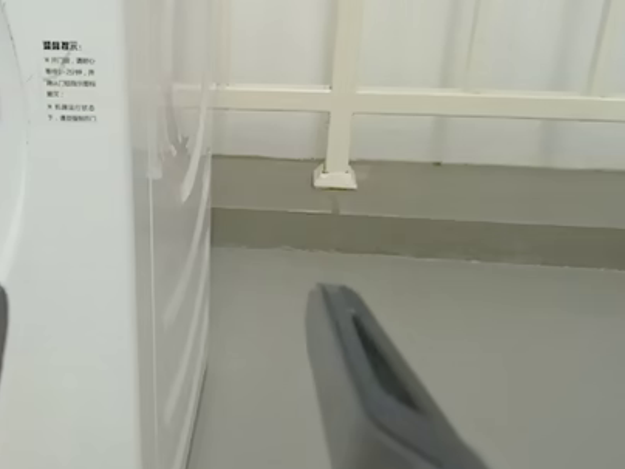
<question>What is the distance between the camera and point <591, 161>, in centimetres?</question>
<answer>133.5 cm</answer>
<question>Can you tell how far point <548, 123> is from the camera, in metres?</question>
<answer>1.309 m</answer>
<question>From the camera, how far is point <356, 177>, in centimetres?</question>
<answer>126.2 cm</answer>
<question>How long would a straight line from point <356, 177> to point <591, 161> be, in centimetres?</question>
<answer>37.7 cm</answer>
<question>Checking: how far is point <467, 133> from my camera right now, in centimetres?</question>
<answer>131.8 cm</answer>
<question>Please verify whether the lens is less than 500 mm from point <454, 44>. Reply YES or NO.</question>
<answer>NO</answer>
